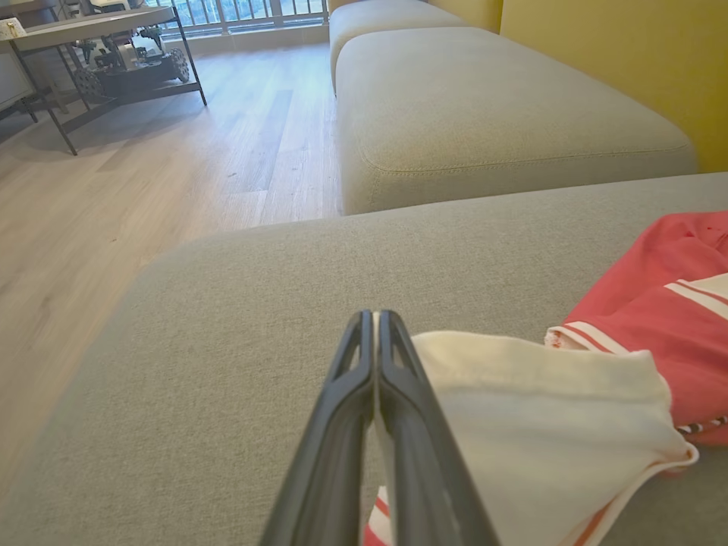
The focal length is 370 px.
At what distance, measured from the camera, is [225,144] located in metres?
1.578

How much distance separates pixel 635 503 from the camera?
157mm

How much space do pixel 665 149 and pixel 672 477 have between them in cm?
58.1

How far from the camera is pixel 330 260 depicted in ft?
1.066

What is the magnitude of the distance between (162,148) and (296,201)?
83.7cm

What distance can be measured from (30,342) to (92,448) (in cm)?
80.8

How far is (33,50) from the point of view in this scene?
55.63 inches

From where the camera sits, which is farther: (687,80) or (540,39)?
(540,39)

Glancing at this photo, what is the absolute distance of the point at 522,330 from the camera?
23.7 cm

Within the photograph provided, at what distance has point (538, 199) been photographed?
15.18 inches

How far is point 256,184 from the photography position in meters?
1.274

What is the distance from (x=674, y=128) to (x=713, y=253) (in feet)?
1.671

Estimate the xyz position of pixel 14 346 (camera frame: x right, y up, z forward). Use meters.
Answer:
(-0.761, -0.159, 0.789)

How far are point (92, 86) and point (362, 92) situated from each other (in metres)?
2.238

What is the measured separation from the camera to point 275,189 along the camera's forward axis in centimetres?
123.9

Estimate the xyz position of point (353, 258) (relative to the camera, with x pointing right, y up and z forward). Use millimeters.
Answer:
(-9, 12, 323)

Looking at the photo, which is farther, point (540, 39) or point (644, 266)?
point (540, 39)

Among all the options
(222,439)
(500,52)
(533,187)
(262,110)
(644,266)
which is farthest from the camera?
(262,110)

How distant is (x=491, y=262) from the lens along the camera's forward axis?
0.970ft

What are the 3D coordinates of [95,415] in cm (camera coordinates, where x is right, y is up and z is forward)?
(-17.4, -9.3, 23.5)

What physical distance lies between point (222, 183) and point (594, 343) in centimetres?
131.2

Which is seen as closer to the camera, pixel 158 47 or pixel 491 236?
pixel 491 236

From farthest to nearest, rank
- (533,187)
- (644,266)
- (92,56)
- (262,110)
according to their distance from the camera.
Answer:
(92,56), (262,110), (533,187), (644,266)
